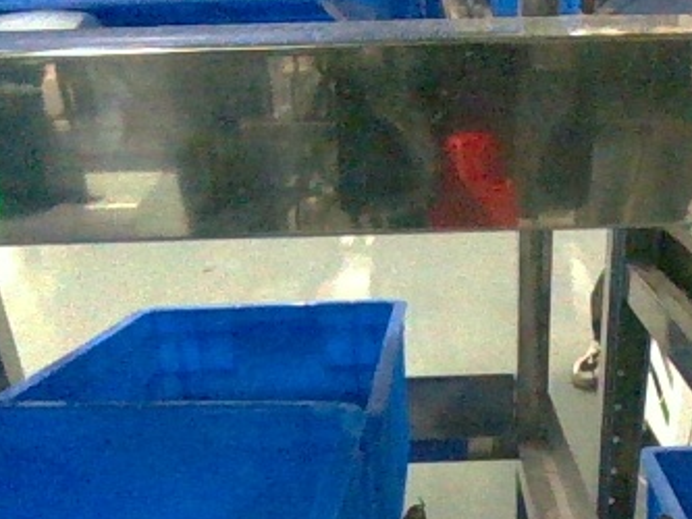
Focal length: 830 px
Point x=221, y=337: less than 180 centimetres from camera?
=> Yes.
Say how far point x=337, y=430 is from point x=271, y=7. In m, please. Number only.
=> 0.389
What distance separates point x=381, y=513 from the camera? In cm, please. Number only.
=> 65.0
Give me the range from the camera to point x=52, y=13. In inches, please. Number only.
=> 9.4
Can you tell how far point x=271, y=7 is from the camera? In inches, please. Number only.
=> 9.2
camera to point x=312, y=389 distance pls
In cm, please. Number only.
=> 106.9
